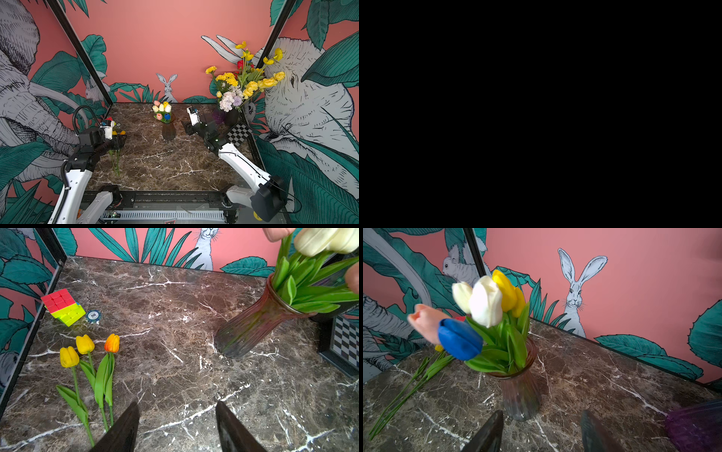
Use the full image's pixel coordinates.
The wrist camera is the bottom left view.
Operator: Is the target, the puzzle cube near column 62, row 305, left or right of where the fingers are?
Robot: left
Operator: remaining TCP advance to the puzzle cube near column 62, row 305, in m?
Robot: 0.236
